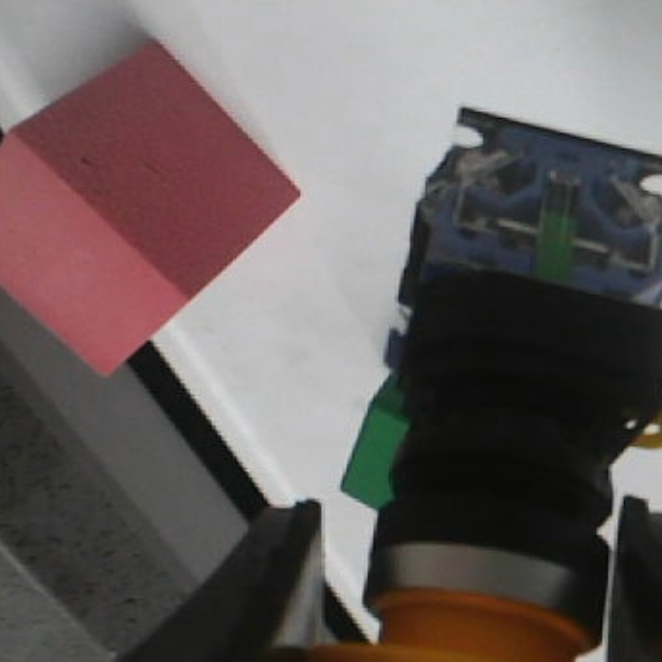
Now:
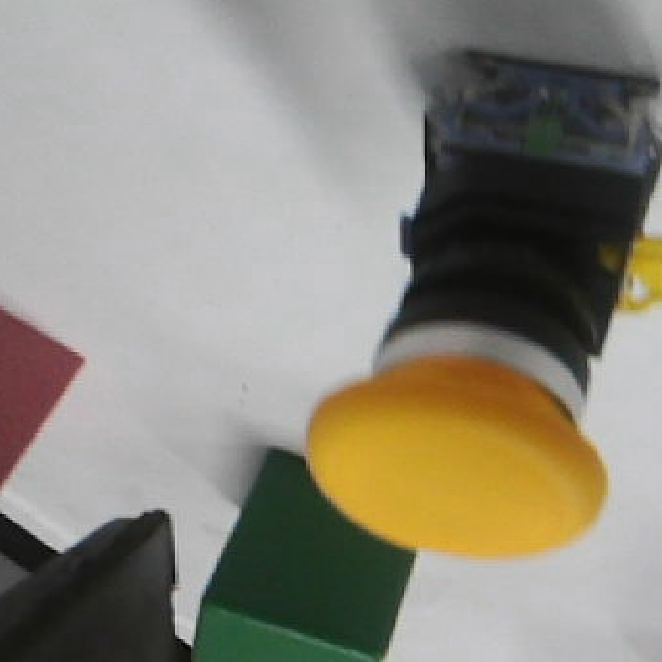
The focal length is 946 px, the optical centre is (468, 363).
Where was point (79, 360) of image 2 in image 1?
[296, 193]
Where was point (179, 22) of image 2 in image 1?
out of view
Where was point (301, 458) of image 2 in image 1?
hidden
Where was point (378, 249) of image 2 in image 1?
[589, 69]
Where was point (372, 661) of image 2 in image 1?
hidden
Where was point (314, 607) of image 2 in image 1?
hidden
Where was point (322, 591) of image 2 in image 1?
hidden
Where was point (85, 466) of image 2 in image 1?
[266, 318]
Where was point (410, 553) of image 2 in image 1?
hidden
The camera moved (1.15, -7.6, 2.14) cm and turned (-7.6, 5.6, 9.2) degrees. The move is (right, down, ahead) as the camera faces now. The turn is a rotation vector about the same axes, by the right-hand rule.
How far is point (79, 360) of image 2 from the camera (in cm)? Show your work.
Match in image 1: (296, 193)
Lens distortion: small
Corrected for the turn = (296, 193) rotated by (7.6, -5.6, -9.2) degrees = (154, 94)
Disparity in y = 94 − 360 = -266 px
Pixels from centre = 94 − 363 = -269 px
Depth = (focal length × move down − pixels from centre × move ahead) / disparity = (946 × (-7.6) − (-269) × 2.14) / (-266) = (-7189.6 − (-575.66)) / (-266) = -6613.94 / (-266) = 24.9 cm
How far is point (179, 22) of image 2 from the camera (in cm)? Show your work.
Match in image 1: out of view, so can't triangulate
Estimated depth ≈ 15.9 cm
